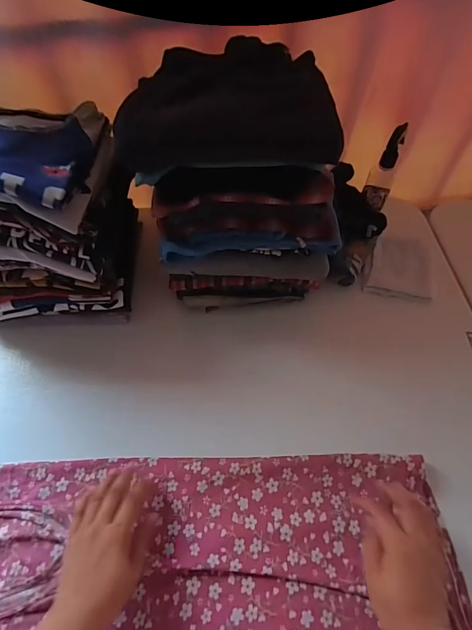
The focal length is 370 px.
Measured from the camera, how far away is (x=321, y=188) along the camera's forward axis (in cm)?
49.4

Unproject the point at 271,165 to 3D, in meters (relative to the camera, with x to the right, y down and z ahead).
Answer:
(0.046, -0.195, 0.489)

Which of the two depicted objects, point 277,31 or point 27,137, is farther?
point 277,31

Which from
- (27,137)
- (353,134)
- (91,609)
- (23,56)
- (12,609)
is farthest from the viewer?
(353,134)

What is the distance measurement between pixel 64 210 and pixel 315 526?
1.614 feet

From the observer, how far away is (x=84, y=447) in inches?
23.48

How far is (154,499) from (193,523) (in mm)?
59

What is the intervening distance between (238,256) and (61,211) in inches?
9.58

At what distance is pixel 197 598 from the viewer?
42.8cm

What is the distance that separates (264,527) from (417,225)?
582 millimetres

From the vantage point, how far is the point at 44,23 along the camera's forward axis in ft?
1.68

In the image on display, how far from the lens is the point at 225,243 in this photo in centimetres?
54.2

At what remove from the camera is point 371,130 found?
2.192 ft

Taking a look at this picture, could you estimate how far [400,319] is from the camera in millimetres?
657

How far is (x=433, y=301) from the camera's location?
645mm

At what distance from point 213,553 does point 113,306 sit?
370mm

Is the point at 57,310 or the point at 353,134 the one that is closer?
the point at 57,310

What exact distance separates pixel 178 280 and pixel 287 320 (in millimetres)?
202

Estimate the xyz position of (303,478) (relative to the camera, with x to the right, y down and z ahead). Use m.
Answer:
(0.091, 0.218, 0.499)

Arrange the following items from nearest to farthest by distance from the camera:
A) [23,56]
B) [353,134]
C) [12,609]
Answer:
[12,609] < [23,56] < [353,134]

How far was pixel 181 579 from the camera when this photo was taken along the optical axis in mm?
436

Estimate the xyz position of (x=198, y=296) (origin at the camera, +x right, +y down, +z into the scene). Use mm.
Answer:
(-62, -31, 621)

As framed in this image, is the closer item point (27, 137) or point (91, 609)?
point (91, 609)
